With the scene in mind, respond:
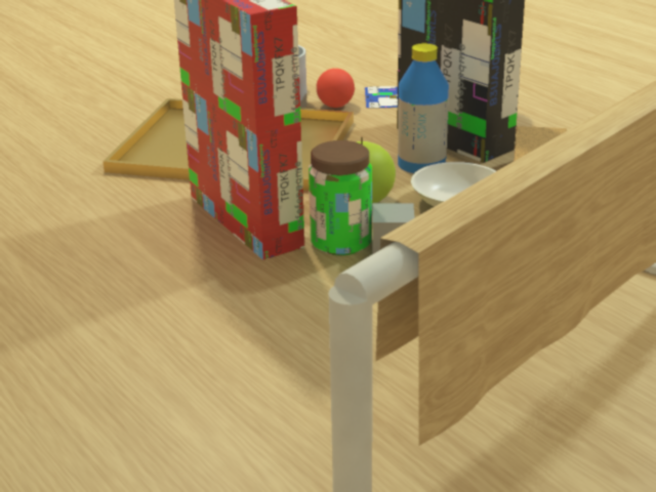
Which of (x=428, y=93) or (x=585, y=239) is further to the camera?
(x=428, y=93)

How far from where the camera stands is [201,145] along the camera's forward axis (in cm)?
125.9

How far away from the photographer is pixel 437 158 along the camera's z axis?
137.7 centimetres

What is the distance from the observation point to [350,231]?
1180 millimetres

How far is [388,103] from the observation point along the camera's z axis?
1598mm

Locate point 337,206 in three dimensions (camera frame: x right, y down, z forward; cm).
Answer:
(1.0, -4.2, 116.5)

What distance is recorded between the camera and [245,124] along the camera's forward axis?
1.138m

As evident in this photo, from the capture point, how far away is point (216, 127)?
1206mm

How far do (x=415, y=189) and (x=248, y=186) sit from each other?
0.715 feet

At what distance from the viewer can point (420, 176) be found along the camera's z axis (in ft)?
4.345

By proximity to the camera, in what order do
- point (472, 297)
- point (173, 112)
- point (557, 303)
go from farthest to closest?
1. point (173, 112)
2. point (557, 303)
3. point (472, 297)

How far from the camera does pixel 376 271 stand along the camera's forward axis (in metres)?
0.662

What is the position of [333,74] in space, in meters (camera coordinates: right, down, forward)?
(0.008, -0.245, 1.556)

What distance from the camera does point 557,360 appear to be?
1017 mm

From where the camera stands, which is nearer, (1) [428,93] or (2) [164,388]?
(2) [164,388]

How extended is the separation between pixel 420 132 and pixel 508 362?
59.0 cm

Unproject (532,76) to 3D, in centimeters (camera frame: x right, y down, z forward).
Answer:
(31.7, -26.3, 168.9)

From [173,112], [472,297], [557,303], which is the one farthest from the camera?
[173,112]

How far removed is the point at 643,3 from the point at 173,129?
986 mm

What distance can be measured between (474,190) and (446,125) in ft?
2.072

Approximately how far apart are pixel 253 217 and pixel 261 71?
0.171 metres

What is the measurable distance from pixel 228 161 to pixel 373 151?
7.02 inches

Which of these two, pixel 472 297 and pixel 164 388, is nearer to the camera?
pixel 472 297
